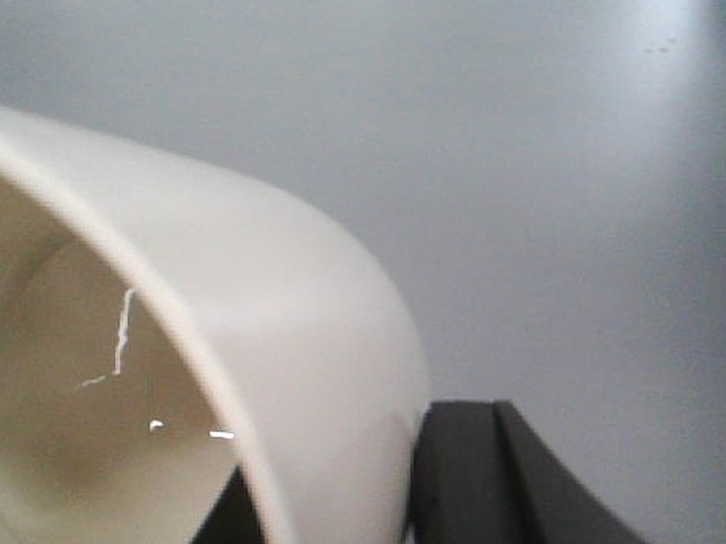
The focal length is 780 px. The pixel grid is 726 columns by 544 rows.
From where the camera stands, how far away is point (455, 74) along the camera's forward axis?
182.7cm

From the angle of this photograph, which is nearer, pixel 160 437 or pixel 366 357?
pixel 366 357

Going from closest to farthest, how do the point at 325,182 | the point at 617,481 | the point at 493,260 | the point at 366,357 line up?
the point at 366,357 < the point at 617,481 < the point at 493,260 < the point at 325,182

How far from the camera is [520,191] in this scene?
5.105ft

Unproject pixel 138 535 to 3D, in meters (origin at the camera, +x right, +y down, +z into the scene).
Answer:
(-0.044, 0.051, 0.158)

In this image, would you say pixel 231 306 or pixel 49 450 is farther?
pixel 49 450

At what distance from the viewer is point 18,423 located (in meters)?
0.164

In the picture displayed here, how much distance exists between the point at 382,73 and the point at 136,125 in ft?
1.903

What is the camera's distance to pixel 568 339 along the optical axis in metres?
1.312

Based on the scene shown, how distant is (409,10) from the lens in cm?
202.0

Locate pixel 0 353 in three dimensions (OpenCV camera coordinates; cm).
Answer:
(-7.3, 1.7, 16.3)

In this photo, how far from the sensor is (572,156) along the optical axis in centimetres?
161.3

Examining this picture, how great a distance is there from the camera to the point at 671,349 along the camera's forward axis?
1281 millimetres

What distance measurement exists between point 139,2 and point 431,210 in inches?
44.39

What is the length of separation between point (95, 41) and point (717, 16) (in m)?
1.557

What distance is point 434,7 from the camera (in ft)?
6.637

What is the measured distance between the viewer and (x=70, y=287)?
15.9 centimetres

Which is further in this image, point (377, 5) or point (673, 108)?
point (377, 5)

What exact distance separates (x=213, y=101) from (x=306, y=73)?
232 mm

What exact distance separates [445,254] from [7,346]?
1320 millimetres

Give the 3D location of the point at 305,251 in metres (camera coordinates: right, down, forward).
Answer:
(-0.008, -0.003, 0.105)

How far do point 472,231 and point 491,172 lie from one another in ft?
0.567

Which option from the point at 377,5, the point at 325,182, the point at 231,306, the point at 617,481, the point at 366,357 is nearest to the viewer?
the point at 231,306
